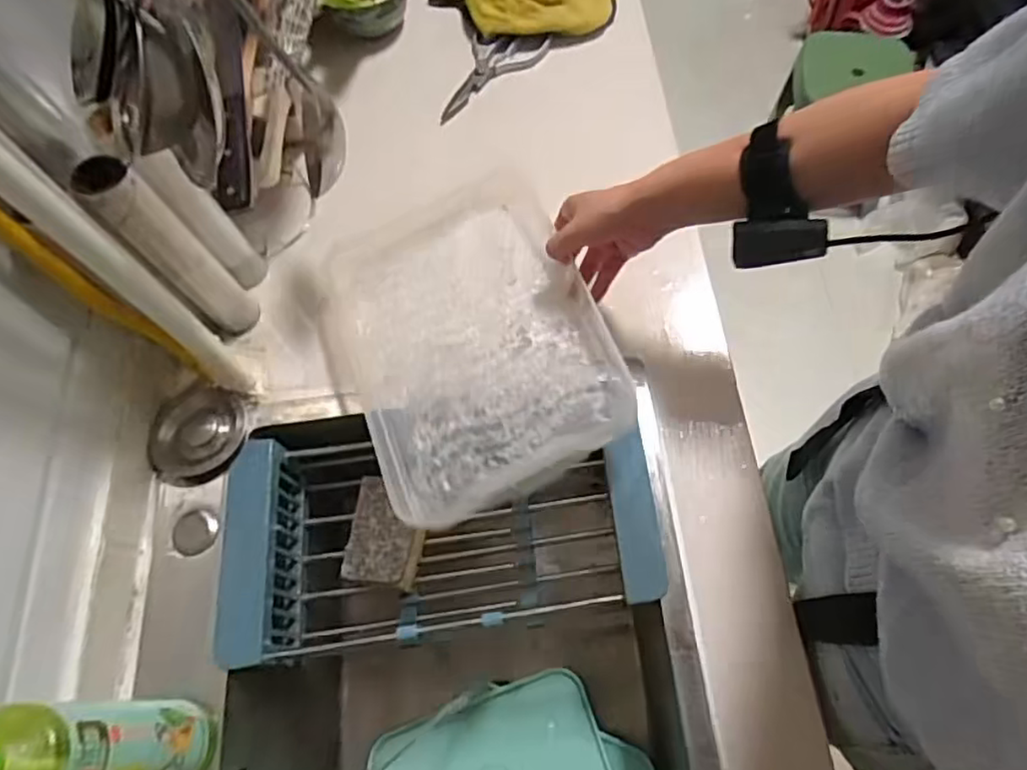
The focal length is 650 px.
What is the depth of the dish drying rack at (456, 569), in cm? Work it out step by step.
Endpoints: (220, 558), (652, 484)
True size ≈ 40.7 cm
Size in the image = sqrt((652 - 220)^2 + (558 - 484)^2) = 438 px
Depth = focal length * true size / size in the image = 650 * 40.7 / 438 = 60.4 cm
